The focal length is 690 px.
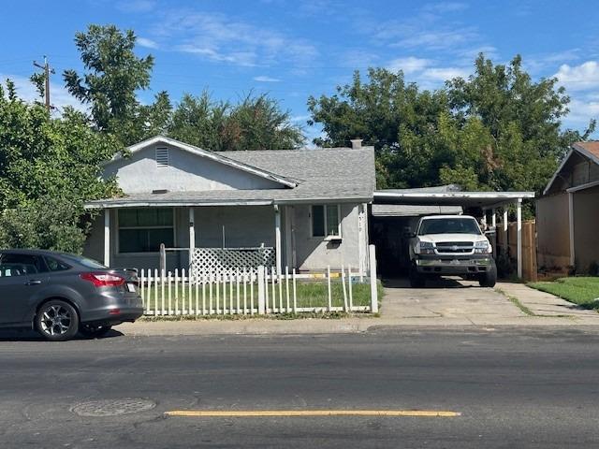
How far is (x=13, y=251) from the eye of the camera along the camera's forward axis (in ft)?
36.8

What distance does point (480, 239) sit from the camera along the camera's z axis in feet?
57.8

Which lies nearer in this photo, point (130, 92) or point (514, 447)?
point (514, 447)

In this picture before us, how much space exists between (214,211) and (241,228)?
981 millimetres

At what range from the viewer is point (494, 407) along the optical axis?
251 inches

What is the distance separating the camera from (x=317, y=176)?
22.2m

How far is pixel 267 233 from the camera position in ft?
67.9

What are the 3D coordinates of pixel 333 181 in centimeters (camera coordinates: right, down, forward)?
(107, -137, 2152)

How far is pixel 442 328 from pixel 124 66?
27.0 meters

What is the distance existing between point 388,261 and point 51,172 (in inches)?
517

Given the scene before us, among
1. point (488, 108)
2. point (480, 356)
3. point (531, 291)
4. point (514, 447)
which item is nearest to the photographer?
point (514, 447)

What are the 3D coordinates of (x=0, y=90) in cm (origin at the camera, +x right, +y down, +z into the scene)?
(-816, -366, 1869)

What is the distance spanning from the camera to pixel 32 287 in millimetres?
10969

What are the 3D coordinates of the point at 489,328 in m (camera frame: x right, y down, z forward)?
(3.28, 1.80, 11.84)

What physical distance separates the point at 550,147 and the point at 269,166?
24.7m

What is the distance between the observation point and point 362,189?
19188 mm

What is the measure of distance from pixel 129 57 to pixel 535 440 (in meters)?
32.4

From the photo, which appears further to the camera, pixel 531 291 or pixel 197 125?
pixel 197 125

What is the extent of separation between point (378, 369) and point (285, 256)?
12.0 meters

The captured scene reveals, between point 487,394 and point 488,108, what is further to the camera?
point 488,108

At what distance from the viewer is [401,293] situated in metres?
17.3

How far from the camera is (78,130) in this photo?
19.5 meters

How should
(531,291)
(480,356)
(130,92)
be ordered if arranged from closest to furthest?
(480,356), (531,291), (130,92)
